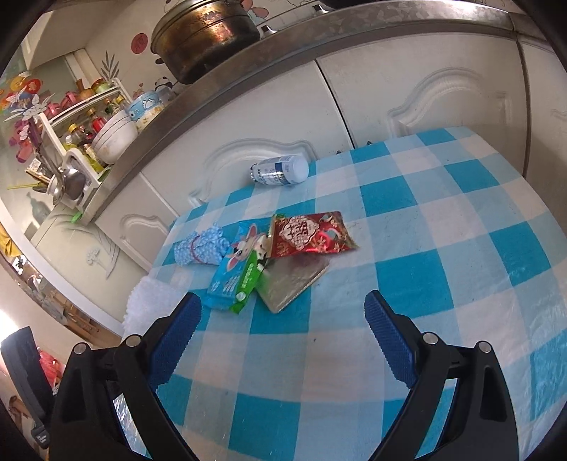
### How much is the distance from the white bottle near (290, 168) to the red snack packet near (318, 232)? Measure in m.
The distance is about 0.128 m.

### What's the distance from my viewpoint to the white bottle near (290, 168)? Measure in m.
0.287 m, roughly.

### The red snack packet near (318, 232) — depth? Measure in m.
Roughly 0.197 m from the viewpoint.

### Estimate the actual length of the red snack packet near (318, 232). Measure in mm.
around 73 mm

